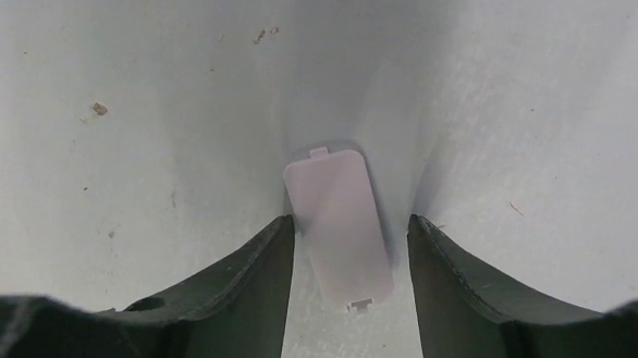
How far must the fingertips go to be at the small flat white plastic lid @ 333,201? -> 0.010 metres
